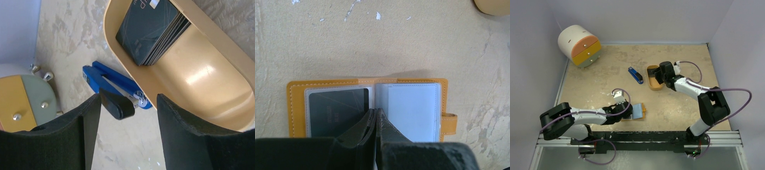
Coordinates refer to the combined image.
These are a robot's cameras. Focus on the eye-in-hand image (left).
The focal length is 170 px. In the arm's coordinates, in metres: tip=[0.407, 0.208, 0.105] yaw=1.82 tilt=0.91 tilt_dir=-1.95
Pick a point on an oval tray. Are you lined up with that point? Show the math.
Oval tray: pixel (202, 73)
Going straight down, the gripper lands at: (181, 72)
Offset right in the image ≈ 0.026 m
Offset up in the image ≈ 0.006 m
Image right, in the arm's axes = (cos(yaw), sin(yaw)) = (cos(1.82), sin(1.82)) = (-0.247, 0.969)
Image up, in the arm's axes = (-sin(yaw), cos(yaw)) = (-0.969, -0.247)
Move = offset right · image right + offset up · image up = 0.026 · (-0.247, 0.969) + 0.006 · (-0.969, -0.247) = (-0.012, 0.024) m
New position = tip + move = (0.407, 0.208) + (-0.012, 0.024) = (0.395, 0.232) m
Length of the move = √((-0.012)² + 0.024²) = 0.027 m
Lined up (within 0.02 m)? 0.027 ≥ 0.02, so no
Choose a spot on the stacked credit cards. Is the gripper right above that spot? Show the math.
Stacked credit cards: pixel (152, 23)
Going straight down, the gripper lands at: (181, 72)
Offset right in the image ≈ -0.022 m
Offset up in the image ≈ 0.058 m
Image right, in the arm's axes = (cos(yaw), sin(yaw)) = (cos(1.82), sin(1.82)) = (-0.247, 0.969)
Image up, in the arm's axes = (-sin(yaw), cos(yaw)) = (-0.969, -0.247)
Move = offset right · image right + offset up · image up = -0.022 · (-0.247, 0.969) + 0.058 · (-0.969, -0.247) = (-0.051, -0.036) m
New position = tip + move = (0.407, 0.208) + (-0.051, -0.036) = (0.356, 0.172) m
Length of the move = √((-0.051)² + (-0.036)²) = 0.062 m
Lined up (within 0.02 m)? 0.062 ≥ 0.02, so no
